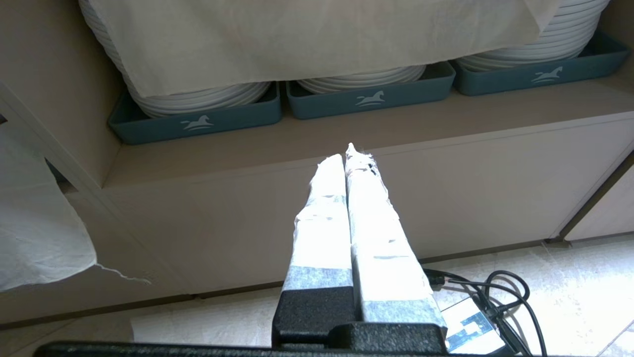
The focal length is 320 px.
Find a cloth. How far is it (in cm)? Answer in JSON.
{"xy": [194, 45], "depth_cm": 38.2}
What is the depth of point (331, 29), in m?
0.410
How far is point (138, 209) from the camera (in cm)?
47.1
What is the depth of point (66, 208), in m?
0.434
